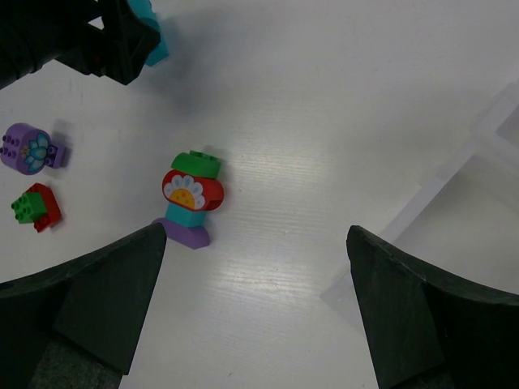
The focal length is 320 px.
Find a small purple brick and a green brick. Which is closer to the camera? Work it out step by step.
Small purple brick: at (195, 238), depth ≈ 34.2 cm
Green brick: at (29, 208), depth ≈ 41.2 cm
Compare the depths: 34.2 < 41.2
Answer: small purple brick
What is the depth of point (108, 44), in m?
0.282
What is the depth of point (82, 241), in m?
0.429
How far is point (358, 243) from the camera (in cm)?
13.1
